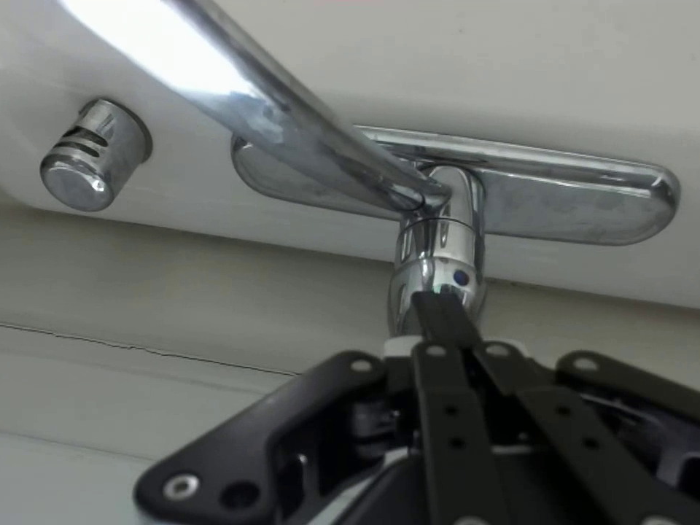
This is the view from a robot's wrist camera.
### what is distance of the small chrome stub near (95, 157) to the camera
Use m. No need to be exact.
Approximately 0.30 m.

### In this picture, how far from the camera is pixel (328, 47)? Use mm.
Approximately 296 mm.

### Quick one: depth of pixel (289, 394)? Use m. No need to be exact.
Approximately 0.11 m.

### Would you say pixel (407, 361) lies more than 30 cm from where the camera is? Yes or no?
No.

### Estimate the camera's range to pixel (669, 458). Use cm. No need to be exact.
Approximately 11 cm.

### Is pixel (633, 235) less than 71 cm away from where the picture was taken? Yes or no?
Yes.

